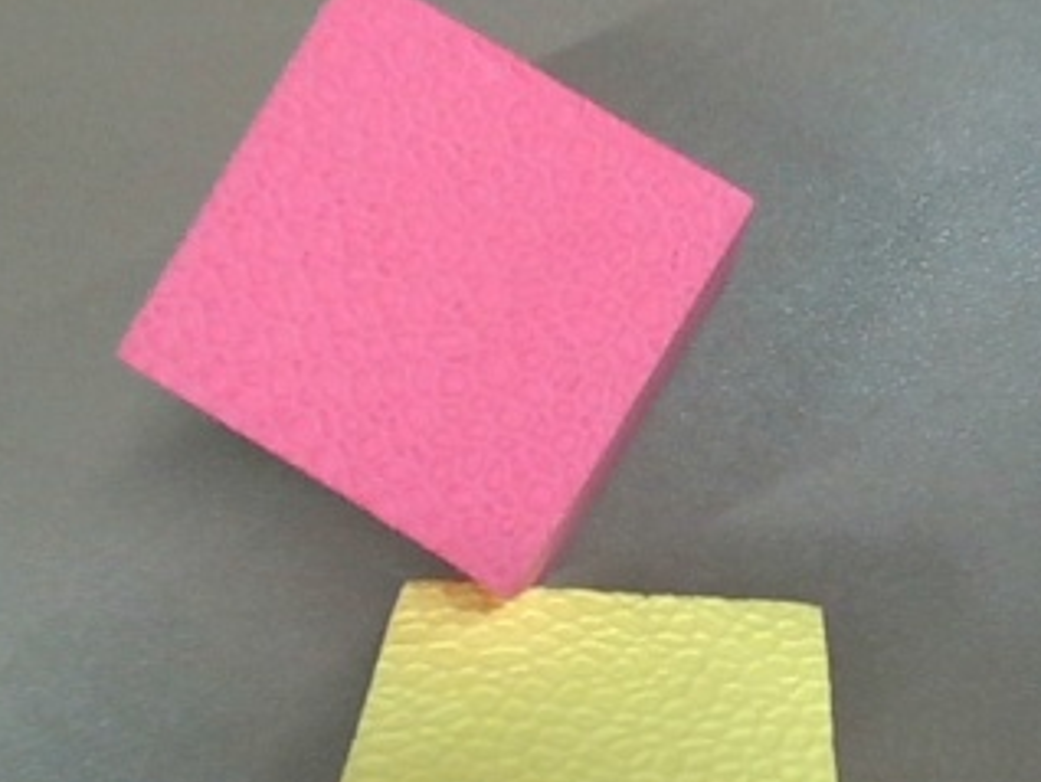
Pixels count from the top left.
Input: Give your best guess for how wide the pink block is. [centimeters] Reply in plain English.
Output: I'd estimate 6.1 cm.
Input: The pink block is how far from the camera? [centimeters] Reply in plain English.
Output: That's 16.1 cm.
